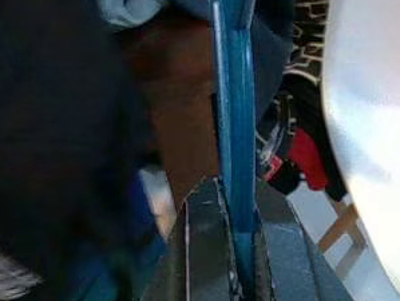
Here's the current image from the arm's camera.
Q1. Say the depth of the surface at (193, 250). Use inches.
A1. Looking through the camera, the surface at (193, 250) is about 3.3 inches away.

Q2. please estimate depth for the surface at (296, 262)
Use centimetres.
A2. The range from the camera to the surface at (296, 262) is 8.1 centimetres.

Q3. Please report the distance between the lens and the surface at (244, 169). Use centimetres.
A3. The z-distance from the camera to the surface at (244, 169) is 9.0 centimetres.

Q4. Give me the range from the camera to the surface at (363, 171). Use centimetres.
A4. Seen from the camera, the surface at (363, 171) lies at a depth of 64.4 centimetres.

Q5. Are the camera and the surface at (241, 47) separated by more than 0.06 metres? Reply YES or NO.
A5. YES

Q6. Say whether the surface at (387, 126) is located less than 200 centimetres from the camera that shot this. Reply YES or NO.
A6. YES

